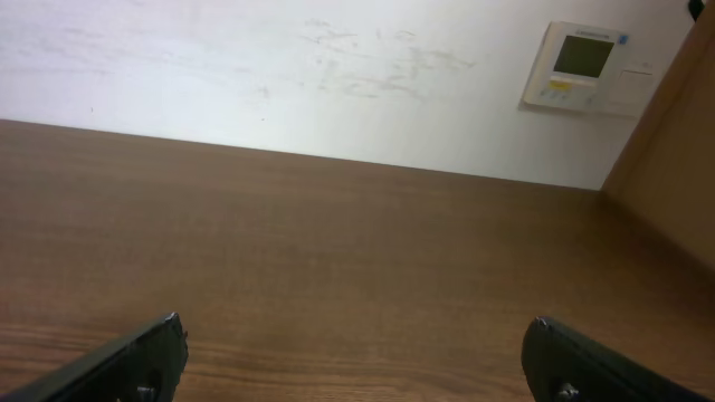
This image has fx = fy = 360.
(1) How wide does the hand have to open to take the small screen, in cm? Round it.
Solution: 6 cm
